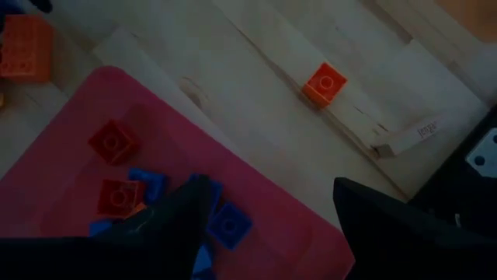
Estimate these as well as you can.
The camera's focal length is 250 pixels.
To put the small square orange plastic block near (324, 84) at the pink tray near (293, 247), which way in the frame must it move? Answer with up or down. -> Down.
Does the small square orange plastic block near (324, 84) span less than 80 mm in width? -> Yes.
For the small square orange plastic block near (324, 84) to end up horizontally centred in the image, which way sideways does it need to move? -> Left.
